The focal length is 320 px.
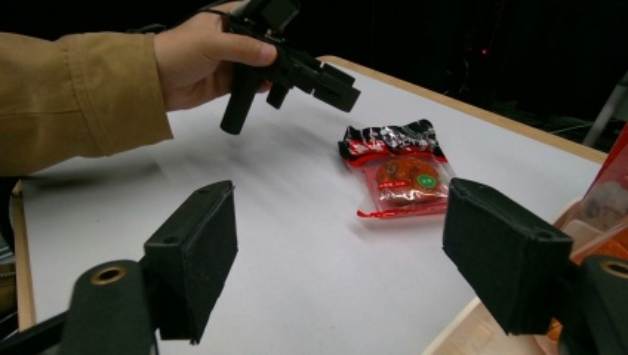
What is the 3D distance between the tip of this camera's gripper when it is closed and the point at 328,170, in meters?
0.235

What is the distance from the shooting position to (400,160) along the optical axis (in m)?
0.325

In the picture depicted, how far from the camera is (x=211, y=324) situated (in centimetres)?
21.1

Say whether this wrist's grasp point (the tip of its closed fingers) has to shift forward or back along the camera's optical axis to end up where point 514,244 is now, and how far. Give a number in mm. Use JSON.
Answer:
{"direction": "back", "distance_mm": 43}

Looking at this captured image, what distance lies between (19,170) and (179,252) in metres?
0.328

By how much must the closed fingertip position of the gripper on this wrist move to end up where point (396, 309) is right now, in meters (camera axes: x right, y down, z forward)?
(0.047, 0.084, 0.106)

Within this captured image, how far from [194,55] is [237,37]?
0.040m

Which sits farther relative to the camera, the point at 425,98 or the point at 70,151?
the point at 425,98

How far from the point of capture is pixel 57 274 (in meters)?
0.244

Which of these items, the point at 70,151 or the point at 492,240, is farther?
the point at 70,151

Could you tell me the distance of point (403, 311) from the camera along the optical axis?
0.218m

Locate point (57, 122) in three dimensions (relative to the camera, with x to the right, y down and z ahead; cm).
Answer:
(-21.5, -4.6, 26.8)

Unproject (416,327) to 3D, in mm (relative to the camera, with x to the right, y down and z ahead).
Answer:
(67, 98, 208)

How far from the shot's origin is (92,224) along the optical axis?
28.6cm

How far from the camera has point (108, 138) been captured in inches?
11.38

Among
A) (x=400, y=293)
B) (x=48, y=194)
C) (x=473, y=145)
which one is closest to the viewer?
(x=400, y=293)

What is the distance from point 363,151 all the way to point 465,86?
1.767 meters

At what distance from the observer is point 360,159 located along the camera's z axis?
0.341 metres

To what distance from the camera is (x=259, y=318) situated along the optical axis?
0.703 feet

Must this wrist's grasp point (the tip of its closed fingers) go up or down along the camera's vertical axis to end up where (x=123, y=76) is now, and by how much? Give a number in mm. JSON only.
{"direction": "up", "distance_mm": 93}

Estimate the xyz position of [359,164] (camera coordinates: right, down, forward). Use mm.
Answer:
(48, -13, 336)

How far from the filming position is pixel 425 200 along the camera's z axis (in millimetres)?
285

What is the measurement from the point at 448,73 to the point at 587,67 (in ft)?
2.352

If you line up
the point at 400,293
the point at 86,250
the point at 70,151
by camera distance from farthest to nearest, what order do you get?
the point at 70,151
the point at 86,250
the point at 400,293

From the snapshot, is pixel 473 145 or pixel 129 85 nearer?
pixel 129 85

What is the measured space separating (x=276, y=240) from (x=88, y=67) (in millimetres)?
213

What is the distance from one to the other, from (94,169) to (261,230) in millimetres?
217
